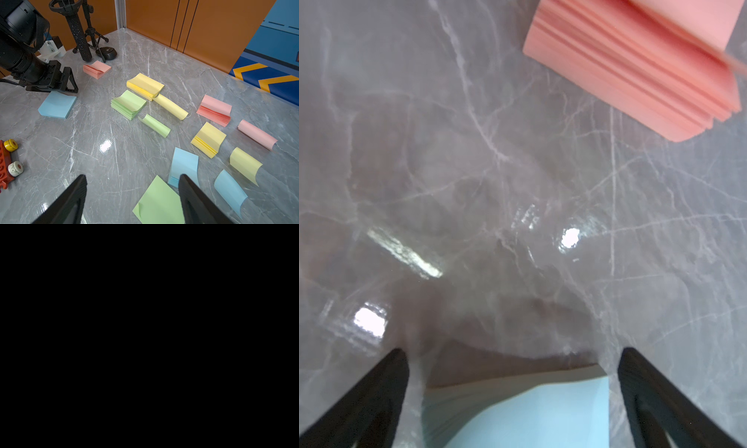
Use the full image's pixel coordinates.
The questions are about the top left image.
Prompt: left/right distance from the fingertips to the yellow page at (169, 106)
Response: 10.4 centimetres to the right

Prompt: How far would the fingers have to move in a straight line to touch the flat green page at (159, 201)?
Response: Approximately 18.1 centimetres

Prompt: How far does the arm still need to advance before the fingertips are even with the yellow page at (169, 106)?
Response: Approximately 26.8 centimetres

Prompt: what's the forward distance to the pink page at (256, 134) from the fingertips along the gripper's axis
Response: Approximately 18.9 centimetres

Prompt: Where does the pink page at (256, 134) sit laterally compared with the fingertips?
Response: 30.0 centimetres to the right

